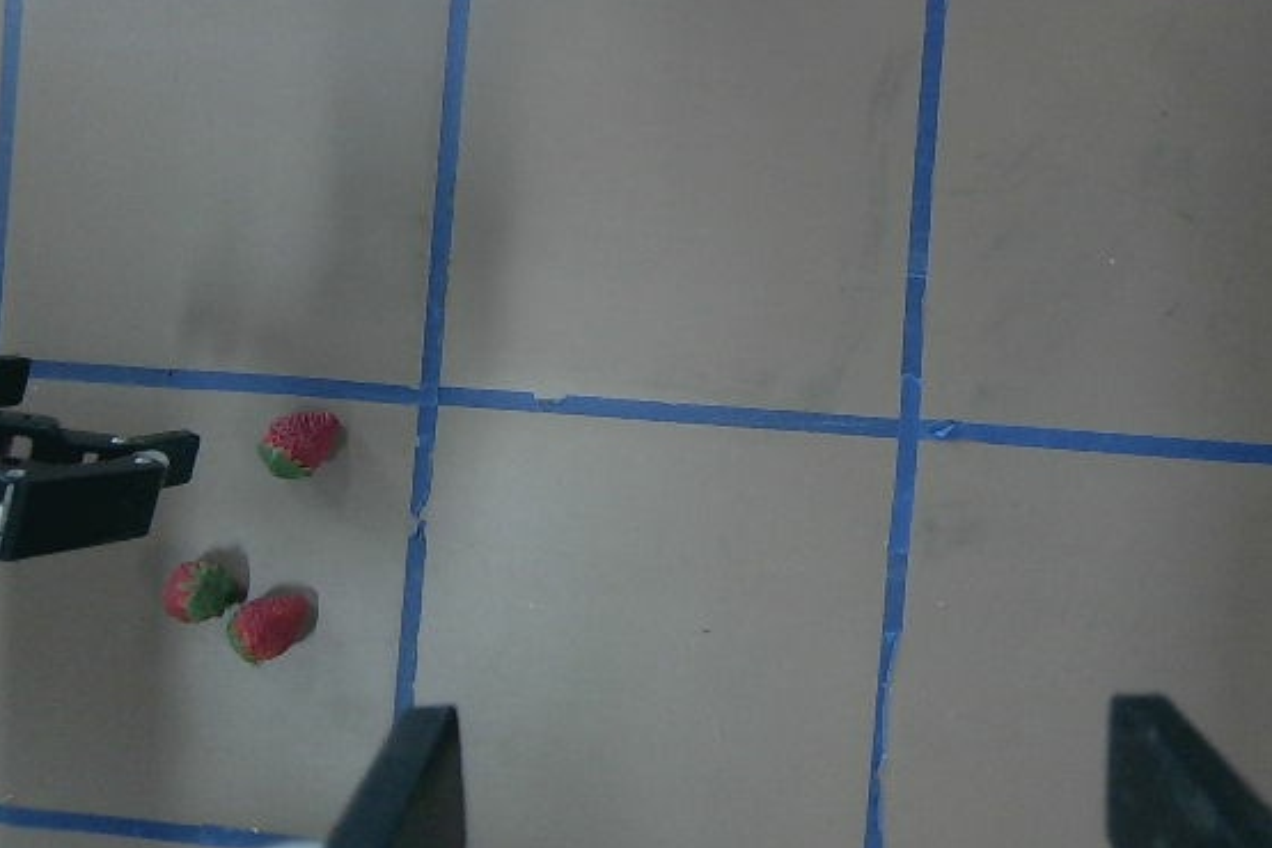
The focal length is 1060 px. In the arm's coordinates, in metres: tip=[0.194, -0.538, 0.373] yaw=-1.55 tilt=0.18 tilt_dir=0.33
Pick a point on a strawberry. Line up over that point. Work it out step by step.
Strawberry: at (299, 441)
Where the gripper would land: (774, 510)
Error right in the picture: about -0.231 m
Error up in the picture: about 0.041 m
Picture right, in the arm's axes = (cos(yaw), sin(yaw)) = (cos(-1.55), sin(-1.55)) = (0.021, -1.000)
Picture up, in the arm's axes = (-sin(yaw), cos(yaw)) = (1.000, 0.021)
Move = error right * picture right + error up * picture up = -0.231 * (0.021, -1.000) + 0.041 * (1.000, 0.021) = (0.036, 0.232) m
Target = tip + move = (0.194, -0.538) + (0.036, 0.232) = (0.230, -0.306) m
Distance to move = sqrt(0.036^2 + 0.232^2) = 0.235 m
Lined up already (within 0.02 m)? 0.235 >= 0.02, so no
